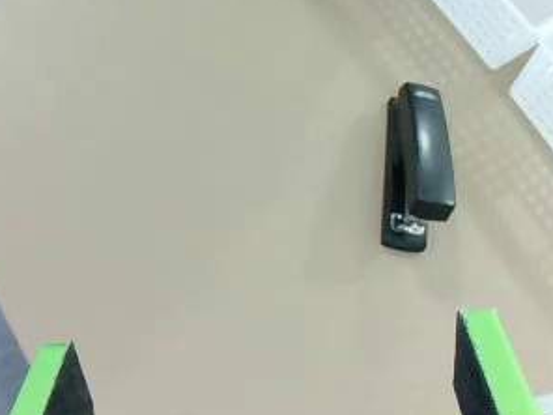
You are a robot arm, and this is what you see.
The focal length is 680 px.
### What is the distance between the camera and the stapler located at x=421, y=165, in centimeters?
Roughly 42.7 centimeters.

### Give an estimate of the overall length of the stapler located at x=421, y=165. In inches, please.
Approximately 4.7 inches.

